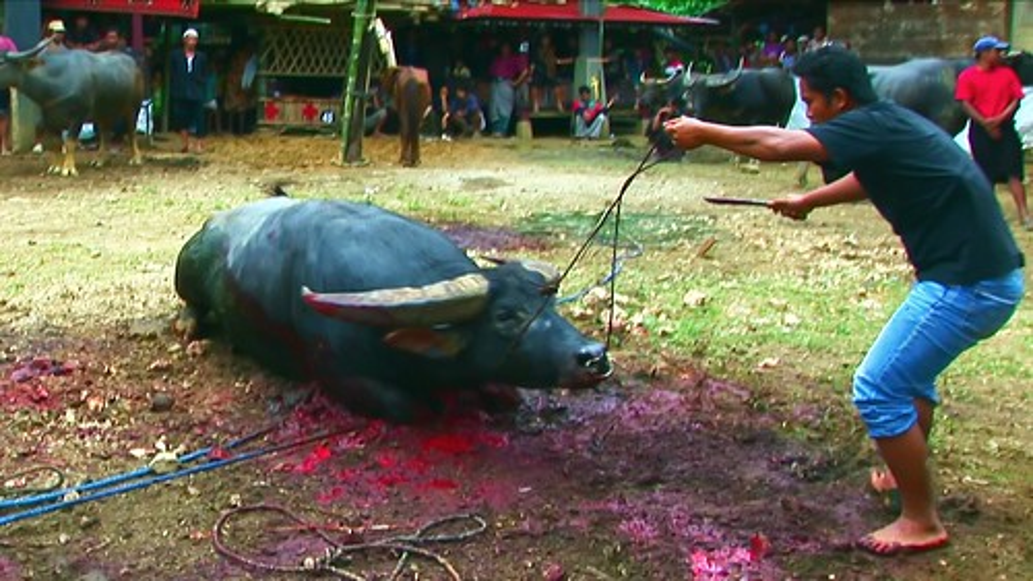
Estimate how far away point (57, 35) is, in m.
15.016
